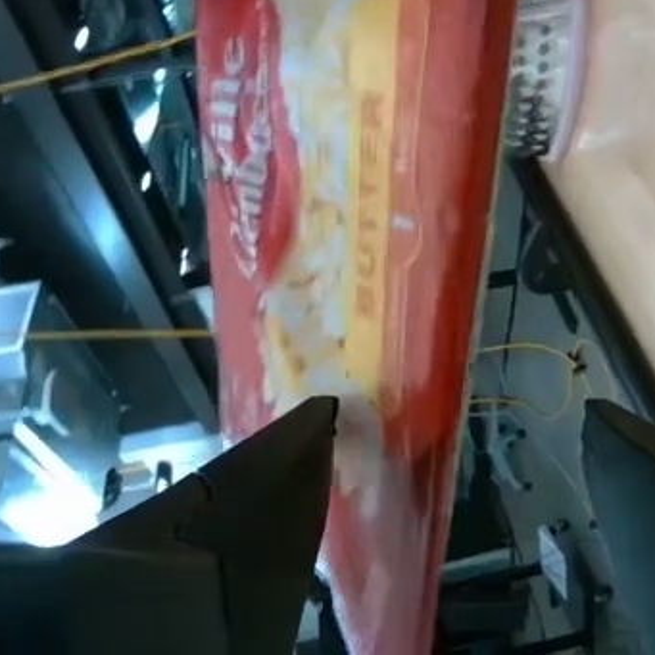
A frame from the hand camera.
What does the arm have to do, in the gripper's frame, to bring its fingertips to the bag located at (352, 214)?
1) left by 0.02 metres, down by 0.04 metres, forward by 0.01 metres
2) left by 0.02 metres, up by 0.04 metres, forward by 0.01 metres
2) left by 0.02 metres, up by 0.04 metres, forward by 0.01 metres
